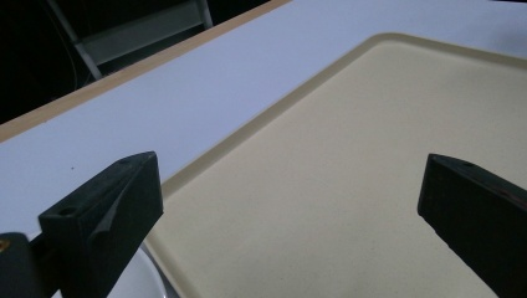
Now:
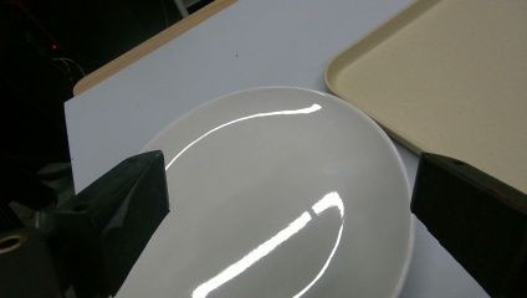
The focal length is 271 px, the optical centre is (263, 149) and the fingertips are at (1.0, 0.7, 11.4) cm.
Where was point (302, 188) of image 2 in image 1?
out of view
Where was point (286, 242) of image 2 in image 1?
out of view
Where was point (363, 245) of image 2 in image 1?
out of view
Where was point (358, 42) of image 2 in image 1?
[184, 169]
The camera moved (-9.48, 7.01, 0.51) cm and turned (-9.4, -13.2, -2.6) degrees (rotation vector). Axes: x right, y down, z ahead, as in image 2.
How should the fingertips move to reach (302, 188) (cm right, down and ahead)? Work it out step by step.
Same point in image 1: out of view, so can't triangulate
Depth ≈ 17.7 cm
Right of the camera = (x − centre x) × depth / focal length = (302 − 263) × 17.7 / 271 = 2.5 cm
Down from the camera = (y − centre y) × depth / focal length = (188 − 149) × 17.7 / 271 = 2.5 cm
Offset = (right, down, depth) − fingertips = (2.5, 2.5, 17.7) − (1.0, 0.7, 11.4) = (1.5, 1.8, 6.3) cm
Between the fingers? no
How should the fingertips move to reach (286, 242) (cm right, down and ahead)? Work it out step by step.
Same point in image 1: out of view, so can't triangulate
Depth ≈ 15.8 cm
Right of the camera = (x − centre x) × depth / focal length = (286 − 263) × 15.8 / 271 = 1.3 cm
Down from the camera = (y − centre y) × depth / focal length = (242 − 149) × 15.8 / 271 = 5.4 cm
Offset = (right, down, depth) − fingertips = (1.3, 5.4, 15.8) − (1.0, 0.7, 11.4) = (0.3, 4.7, 4.4) cm
Between the fingers? no
